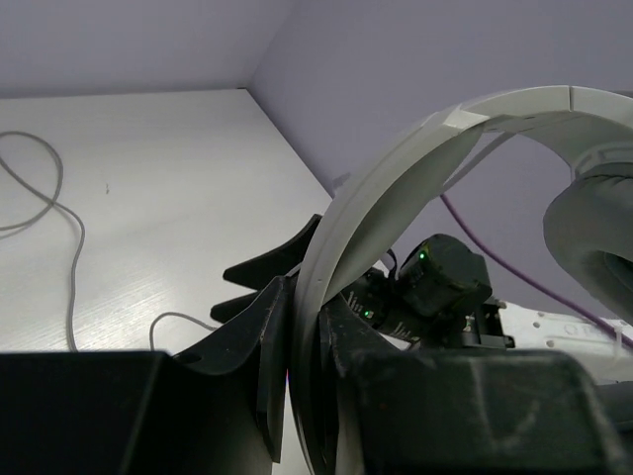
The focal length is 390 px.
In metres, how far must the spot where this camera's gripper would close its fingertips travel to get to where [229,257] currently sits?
0.52

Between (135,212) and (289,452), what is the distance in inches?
16.33

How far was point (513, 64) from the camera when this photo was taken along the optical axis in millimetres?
641

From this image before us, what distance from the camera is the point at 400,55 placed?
73.9 centimetres

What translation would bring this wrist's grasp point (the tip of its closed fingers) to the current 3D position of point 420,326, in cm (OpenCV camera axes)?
(10.3, 6.3, 22.2)

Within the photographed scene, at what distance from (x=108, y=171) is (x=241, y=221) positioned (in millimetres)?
227

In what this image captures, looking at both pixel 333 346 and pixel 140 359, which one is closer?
pixel 140 359

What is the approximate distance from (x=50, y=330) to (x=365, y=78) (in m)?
0.69

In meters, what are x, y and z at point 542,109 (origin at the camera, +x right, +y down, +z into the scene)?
(0.066, -0.040, 0.114)

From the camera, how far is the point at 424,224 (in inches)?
32.52

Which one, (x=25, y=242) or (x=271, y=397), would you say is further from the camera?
(x=25, y=242)

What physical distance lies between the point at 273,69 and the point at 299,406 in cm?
92.0

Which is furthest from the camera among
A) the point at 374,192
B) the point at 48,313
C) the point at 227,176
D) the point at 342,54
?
the point at 342,54

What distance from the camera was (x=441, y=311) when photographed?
0.35 metres

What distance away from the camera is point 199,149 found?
0.74m

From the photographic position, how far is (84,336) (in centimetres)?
45.8

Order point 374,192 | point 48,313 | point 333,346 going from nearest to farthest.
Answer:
point 333,346, point 374,192, point 48,313

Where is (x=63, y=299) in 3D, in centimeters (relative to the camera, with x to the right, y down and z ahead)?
(-31.1, 6.8, 46.6)

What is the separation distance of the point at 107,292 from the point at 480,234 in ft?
2.16

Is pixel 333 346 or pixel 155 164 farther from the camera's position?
pixel 155 164

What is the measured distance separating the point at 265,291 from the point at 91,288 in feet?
1.51

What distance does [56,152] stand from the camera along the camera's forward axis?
56.4 cm

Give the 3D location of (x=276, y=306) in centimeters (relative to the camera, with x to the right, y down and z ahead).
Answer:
(-1.2, 1.8, 11.0)

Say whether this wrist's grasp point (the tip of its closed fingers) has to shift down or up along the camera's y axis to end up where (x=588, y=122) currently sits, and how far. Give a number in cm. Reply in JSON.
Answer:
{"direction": "up", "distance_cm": 5.3}

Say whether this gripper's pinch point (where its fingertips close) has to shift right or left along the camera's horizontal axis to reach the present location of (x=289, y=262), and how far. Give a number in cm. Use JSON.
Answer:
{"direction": "left", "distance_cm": 2.6}

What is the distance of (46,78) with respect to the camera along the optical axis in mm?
587

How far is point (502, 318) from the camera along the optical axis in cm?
39.3
